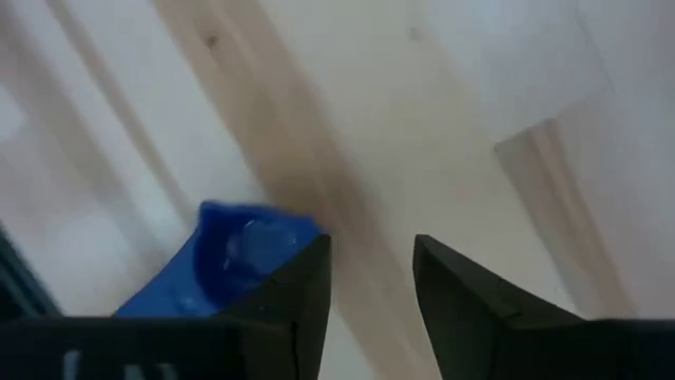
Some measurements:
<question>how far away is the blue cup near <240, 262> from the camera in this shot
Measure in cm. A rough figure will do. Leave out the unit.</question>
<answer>14</answer>
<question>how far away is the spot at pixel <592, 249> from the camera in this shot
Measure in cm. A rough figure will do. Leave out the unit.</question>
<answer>13</answer>
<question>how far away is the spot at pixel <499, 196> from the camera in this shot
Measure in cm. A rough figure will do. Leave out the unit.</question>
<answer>13</answer>
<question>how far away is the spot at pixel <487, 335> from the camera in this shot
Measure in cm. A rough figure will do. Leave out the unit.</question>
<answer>6</answer>
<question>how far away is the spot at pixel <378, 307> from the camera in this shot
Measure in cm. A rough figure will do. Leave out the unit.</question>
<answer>15</answer>
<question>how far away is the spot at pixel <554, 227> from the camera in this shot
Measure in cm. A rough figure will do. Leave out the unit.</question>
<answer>13</answer>
